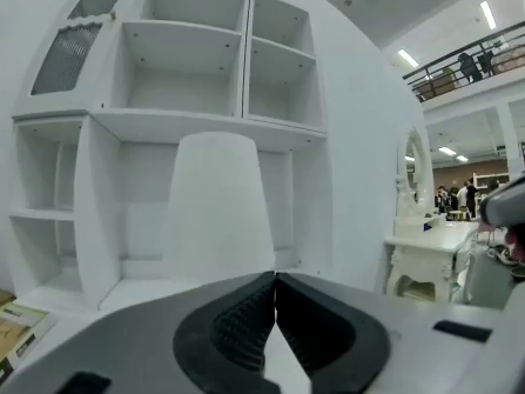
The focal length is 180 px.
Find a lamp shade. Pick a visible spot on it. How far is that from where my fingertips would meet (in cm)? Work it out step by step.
Where the fingertips would meet: at (286, 266), depth ≈ 11.0 cm
Lamp shade: at (217, 233), depth ≈ 18.8 cm
Forward = object depth - fingertip depth = 18.8 - 11.0 = 7.8 cm
Right of the fingertips ≈ -7.0 cm
Down from the fingertips ≈ 0.0 cm
Straight-line distance = sqrt(forward^2 + right^2 + down^2) = sqrt(7.8^2 + (-7.0)^2 + 0.0^2) = 10.5 cm
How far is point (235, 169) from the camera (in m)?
0.212
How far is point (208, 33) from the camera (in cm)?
46.1
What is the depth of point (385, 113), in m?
1.149
